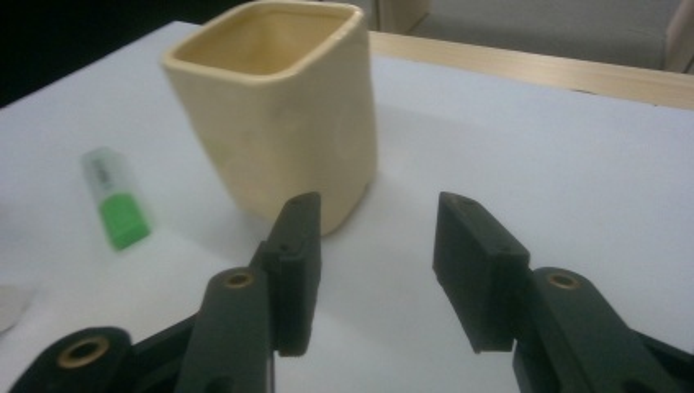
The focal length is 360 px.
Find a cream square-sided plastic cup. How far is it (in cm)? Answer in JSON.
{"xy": [264, 112], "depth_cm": 15.0}
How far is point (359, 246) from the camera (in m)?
0.217
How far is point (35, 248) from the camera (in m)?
0.249
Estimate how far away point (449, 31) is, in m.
1.910
